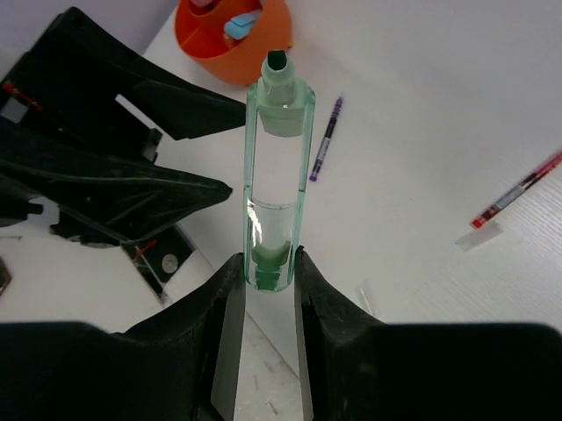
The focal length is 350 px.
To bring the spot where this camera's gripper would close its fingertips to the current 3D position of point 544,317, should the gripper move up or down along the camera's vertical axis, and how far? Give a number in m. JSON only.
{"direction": "down", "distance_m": 0.080}

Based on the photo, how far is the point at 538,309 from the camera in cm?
33.1

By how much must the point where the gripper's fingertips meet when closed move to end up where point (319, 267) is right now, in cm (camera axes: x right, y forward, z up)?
(5.1, 28.5, -4.8)

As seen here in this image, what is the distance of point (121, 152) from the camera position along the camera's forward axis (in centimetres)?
22.0

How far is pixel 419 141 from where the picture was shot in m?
0.400

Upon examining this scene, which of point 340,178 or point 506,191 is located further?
point 340,178

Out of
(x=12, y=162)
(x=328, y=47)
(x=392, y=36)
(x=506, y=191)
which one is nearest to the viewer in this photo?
(x=12, y=162)

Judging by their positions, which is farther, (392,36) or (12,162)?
(392,36)

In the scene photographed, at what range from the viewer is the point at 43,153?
173 mm

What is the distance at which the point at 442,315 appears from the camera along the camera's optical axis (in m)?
0.367

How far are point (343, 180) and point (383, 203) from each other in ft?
0.190

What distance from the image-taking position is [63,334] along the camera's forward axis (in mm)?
33

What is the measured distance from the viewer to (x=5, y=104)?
0.600 ft

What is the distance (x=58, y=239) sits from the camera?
2.223ft

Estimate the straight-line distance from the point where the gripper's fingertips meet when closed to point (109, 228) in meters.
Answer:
0.117

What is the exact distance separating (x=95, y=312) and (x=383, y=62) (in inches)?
24.03

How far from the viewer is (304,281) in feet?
0.345

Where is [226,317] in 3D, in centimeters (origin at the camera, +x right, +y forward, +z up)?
(-1.3, 7.9, -2.4)

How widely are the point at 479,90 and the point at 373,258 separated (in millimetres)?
220

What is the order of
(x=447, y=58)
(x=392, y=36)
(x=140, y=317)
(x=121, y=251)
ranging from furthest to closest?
(x=121, y=251) > (x=140, y=317) > (x=392, y=36) > (x=447, y=58)

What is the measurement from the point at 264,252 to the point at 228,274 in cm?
3.2

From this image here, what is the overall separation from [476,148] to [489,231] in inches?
3.59

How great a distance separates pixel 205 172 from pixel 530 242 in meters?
0.423

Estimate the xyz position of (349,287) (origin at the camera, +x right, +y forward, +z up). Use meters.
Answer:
(0.080, 0.414, -0.088)

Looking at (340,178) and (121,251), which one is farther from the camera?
(121,251)

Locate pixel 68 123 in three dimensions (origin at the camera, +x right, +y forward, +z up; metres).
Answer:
(-0.121, 0.195, 0.051)

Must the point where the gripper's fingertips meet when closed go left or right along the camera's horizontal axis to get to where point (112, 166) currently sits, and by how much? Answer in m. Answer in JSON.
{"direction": "left", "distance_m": 0.086}
